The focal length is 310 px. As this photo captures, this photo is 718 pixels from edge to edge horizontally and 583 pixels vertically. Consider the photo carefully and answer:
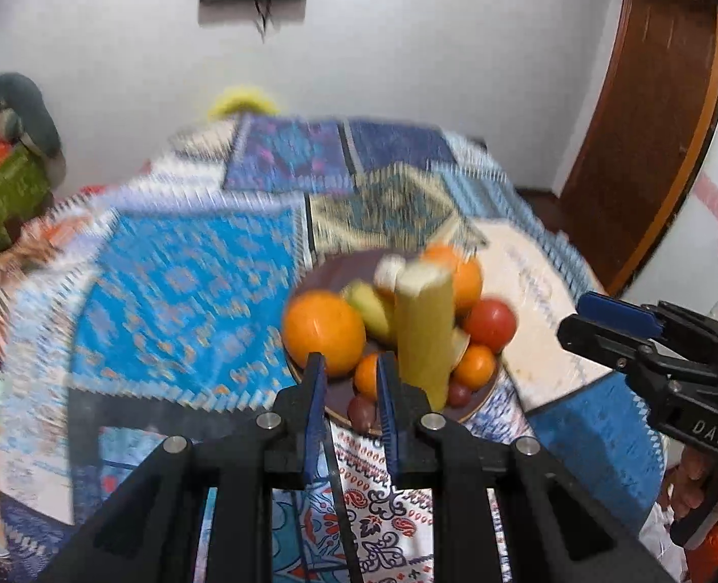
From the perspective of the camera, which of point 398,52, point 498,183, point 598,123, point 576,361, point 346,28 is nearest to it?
point 576,361

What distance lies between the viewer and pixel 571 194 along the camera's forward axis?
1.743m

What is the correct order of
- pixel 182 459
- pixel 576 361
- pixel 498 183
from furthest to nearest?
pixel 498 183 > pixel 576 361 > pixel 182 459

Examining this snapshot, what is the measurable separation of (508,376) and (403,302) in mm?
163

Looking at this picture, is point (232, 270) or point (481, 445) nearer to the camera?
point (481, 445)

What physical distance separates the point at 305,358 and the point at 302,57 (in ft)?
4.046

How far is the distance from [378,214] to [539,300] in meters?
0.235

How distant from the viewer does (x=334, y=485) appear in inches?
7.19

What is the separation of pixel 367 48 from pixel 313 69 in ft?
0.790

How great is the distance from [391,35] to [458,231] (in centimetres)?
111.2

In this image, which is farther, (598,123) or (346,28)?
(598,123)

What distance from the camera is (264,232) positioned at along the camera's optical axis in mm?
354

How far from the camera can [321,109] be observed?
3.796 feet

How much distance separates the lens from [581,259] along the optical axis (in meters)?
0.415

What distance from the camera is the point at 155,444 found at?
0.552ft

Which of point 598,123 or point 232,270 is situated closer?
point 232,270

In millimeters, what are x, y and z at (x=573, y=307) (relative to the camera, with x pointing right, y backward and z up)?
(284, -342, -23)

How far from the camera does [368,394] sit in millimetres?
215

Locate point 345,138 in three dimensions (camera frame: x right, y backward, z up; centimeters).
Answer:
(-2.5, -54.9, 29.3)

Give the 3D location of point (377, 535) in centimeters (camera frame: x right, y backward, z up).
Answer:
(1.2, -15.8, -16.0)

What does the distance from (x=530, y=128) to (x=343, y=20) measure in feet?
4.114

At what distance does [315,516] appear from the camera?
0.544 feet

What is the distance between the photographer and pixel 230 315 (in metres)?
0.259
